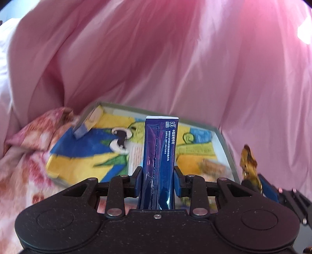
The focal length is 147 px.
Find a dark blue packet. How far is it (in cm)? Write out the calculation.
Position in the image: (159, 156)
Edges: (143, 162), (174, 164)
Span in the image = √((174 - 143)² + (164 - 162)²) = 31 px
Real span ≈ 3.2 cm
Distance from the camera = focal length × real span / span in the image = 147 × 3.2 / 31 = 15.2 cm
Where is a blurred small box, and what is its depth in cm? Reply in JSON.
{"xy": [88, 125], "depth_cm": 30.8}
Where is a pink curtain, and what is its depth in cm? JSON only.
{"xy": [175, 59], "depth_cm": 38.7}
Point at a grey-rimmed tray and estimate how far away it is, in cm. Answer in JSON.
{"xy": [220, 140], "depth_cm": 37.1}
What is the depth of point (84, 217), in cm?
5.2
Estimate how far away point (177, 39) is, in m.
0.377
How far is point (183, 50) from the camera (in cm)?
33.3
